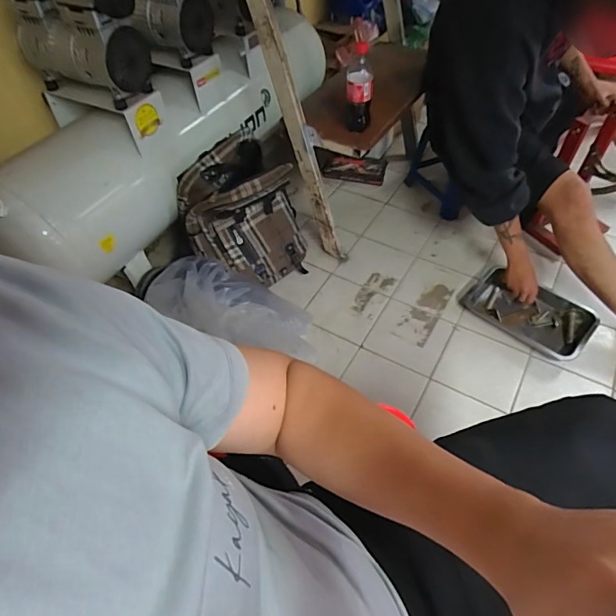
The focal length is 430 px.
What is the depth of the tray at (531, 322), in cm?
120.2
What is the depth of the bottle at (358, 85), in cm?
102.9
